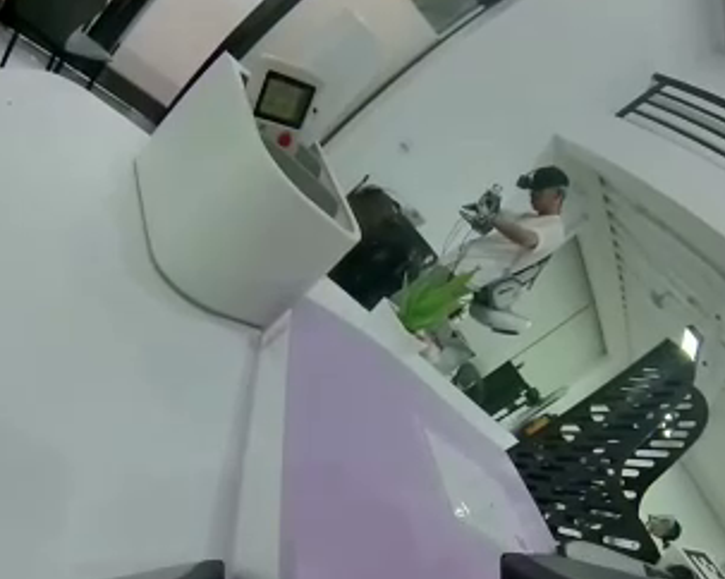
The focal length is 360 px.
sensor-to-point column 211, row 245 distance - 17 centimeters.
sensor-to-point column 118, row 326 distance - 13 centimeters.
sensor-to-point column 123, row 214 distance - 19 centimeters.
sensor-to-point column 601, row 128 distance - 276 centimeters.
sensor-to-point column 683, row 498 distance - 400 centimeters.
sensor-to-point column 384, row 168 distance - 294 centimeters.
